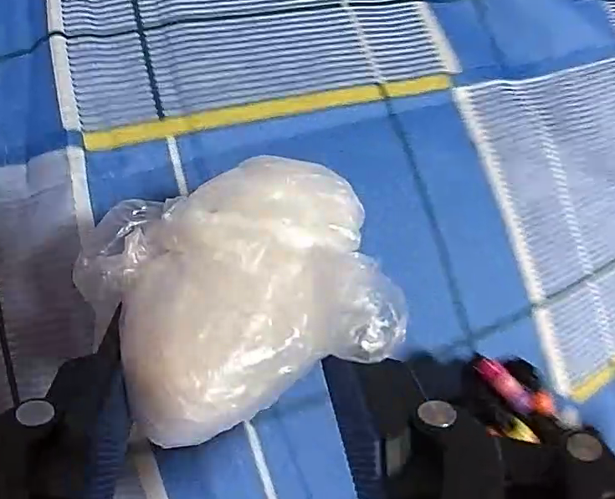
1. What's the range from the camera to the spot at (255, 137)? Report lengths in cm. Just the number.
19.7
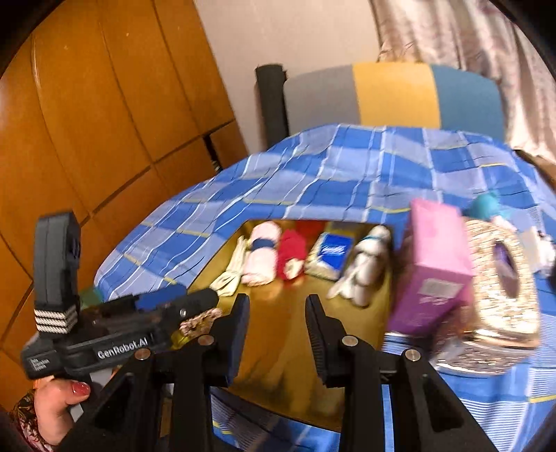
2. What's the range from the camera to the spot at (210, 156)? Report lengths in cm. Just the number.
120.2
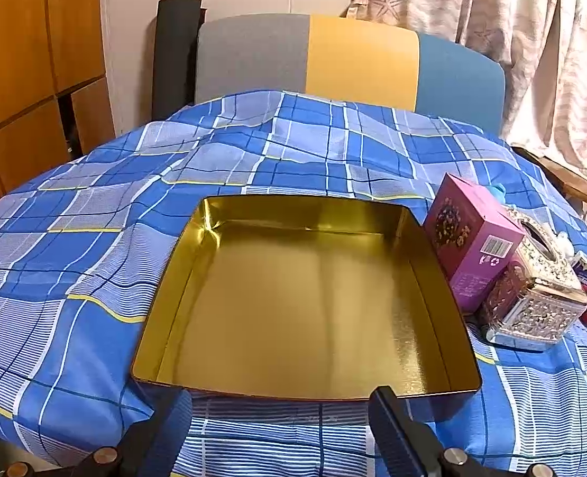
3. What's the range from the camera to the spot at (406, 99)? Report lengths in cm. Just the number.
102.1
